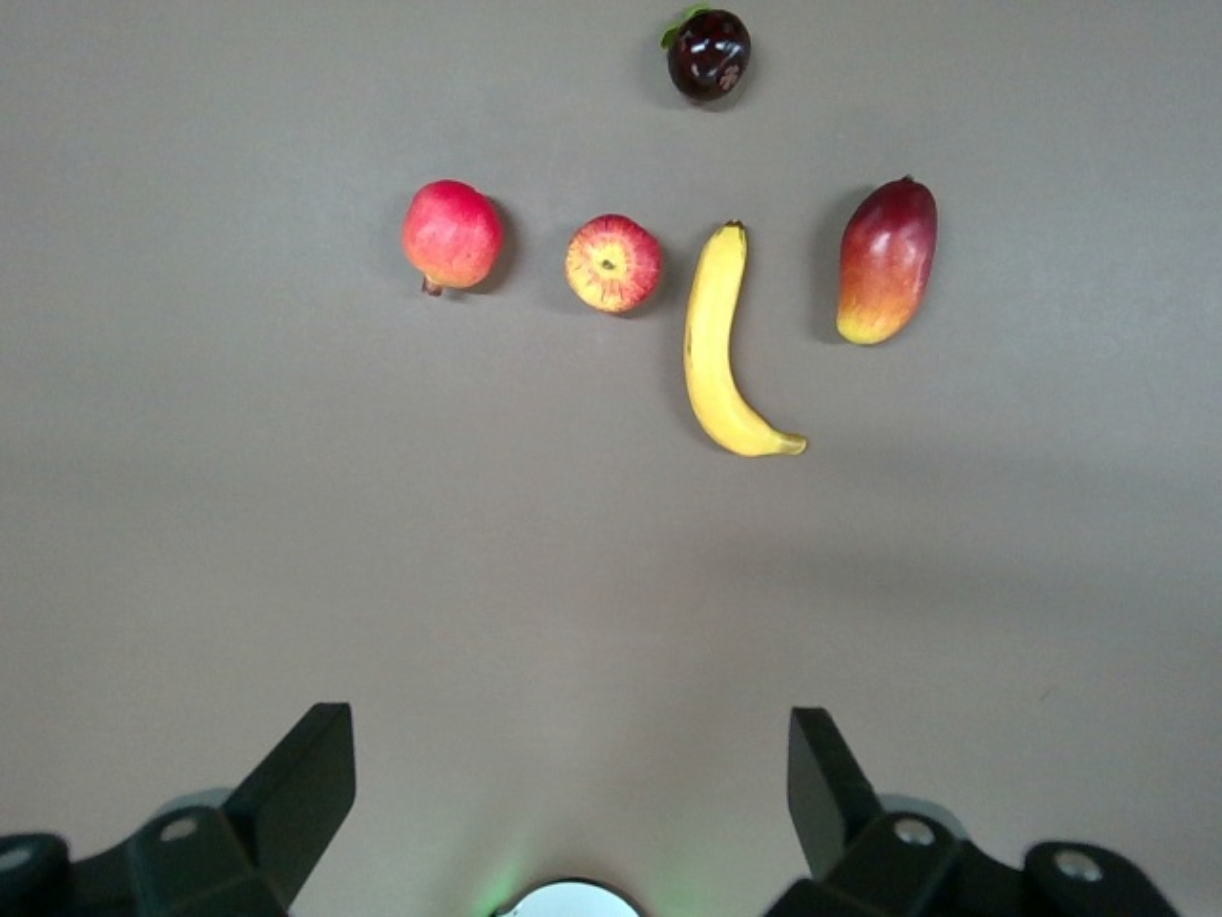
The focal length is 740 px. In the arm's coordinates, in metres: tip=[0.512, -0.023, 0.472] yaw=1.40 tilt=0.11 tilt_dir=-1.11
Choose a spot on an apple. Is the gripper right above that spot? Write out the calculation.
Apple: at (613, 264)
Going straight down, the gripper lands at: (653, 454)
Offset right in the picture ~ -0.024 m
Offset up in the picture ~ 0.152 m
Picture right, in the arm's axes = (cos(yaw), sin(yaw)) = (cos(1.40), sin(1.40)) = (0.170, 0.985)
Picture up, in the arm's axes = (-sin(yaw), cos(yaw)) = (-0.985, 0.170)
Move = offset right * picture right + offset up * picture up = -0.024 * (0.170, 0.985) + 0.152 * (-0.985, 0.170) = (-0.154, 0.002) m
New position = tip + move = (0.512, -0.023) + (-0.154, 0.002) = (0.358, -0.021) m
Distance to move = sqrt((-0.154)**2 + 0.002**2) = 0.154 m
Lined up (within 0.02 m)? 0.154 >= 0.02, so no
